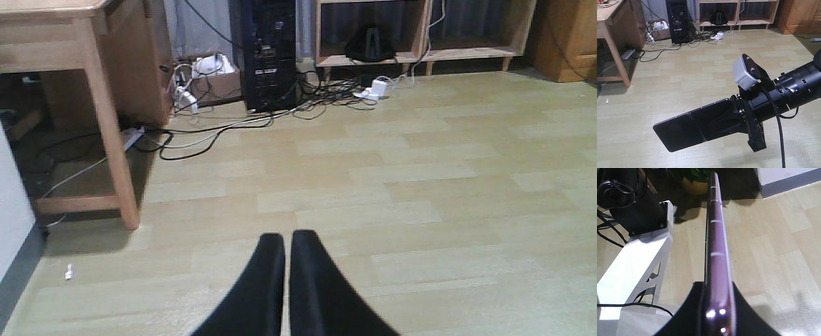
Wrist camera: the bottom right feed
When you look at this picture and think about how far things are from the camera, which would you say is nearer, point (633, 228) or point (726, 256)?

Point (726, 256)

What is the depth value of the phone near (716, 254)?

105mm

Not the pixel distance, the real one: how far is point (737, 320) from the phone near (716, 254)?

34mm

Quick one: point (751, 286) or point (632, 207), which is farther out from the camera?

Point (751, 286)

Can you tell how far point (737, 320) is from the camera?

79mm

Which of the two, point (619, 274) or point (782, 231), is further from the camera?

Point (782, 231)

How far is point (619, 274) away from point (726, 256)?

434mm

